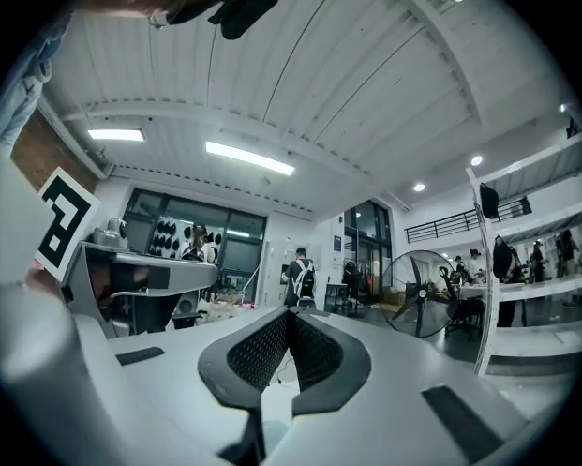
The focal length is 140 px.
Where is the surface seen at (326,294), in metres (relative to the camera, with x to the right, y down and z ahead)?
(0.845, 1.459, 3.129)

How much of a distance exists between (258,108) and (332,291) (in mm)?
3963

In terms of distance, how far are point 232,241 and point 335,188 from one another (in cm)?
252.3

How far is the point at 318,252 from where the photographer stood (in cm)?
352.6

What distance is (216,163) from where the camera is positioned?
2247 millimetres

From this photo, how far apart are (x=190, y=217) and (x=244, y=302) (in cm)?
232.0

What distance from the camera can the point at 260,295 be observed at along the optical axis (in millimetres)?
2653

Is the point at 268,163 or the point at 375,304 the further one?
the point at 375,304

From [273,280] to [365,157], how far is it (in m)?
2.639

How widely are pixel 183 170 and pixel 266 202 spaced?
6.469ft

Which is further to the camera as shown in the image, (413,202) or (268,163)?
(413,202)

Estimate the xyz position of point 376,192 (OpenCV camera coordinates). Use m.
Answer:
(1.496, -0.717, 2.241)

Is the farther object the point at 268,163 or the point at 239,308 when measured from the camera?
the point at 239,308

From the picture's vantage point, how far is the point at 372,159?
73.88 inches

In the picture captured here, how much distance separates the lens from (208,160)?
2.170m

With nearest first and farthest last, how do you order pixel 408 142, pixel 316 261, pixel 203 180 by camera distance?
1. pixel 408 142
2. pixel 203 180
3. pixel 316 261

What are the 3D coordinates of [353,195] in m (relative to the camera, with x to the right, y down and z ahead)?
(1.236, -0.745, 2.629)

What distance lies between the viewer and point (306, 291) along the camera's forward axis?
199.6cm

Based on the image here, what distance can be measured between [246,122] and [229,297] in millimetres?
2975

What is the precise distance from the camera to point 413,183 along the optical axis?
15.117ft

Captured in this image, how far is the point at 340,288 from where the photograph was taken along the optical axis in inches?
139.36

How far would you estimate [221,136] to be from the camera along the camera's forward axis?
169.8cm

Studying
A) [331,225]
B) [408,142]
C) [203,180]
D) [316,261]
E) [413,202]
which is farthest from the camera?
[413,202]
